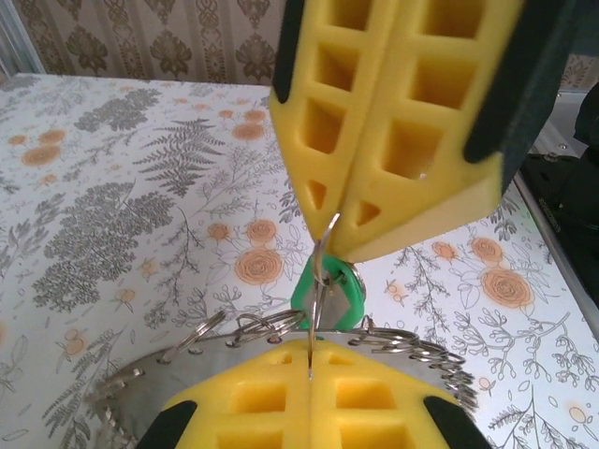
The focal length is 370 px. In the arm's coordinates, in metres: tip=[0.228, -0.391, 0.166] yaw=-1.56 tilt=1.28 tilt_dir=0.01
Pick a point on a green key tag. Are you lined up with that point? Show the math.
Green key tag: pixel (343, 303)
Going straight down, the gripper lands: below the picture
Offset right in the picture ≈ 0.010 m
Offset up in the picture ≈ 0.015 m
Picture right, in the arm's axes = (cos(yaw), sin(yaw)) = (cos(-1.56), sin(-1.56)) = (0.011, -1.000)
Picture up, in the arm's axes = (-sin(yaw), cos(yaw)) = (1.000, 0.011)
Move = offset right × picture right + offset up × picture up = 0.010 × (0.011, -1.000) + 0.015 × (1.000, 0.011) = (0.015, -0.010) m
Target = tip + move = (0.228, -0.391) + (0.015, -0.010) = (0.243, -0.401) m
Length of the move = √(0.015² + (-0.010)²) = 0.018 m
Lined up (within 0.02 m)? 0.018 < 0.02, so yes
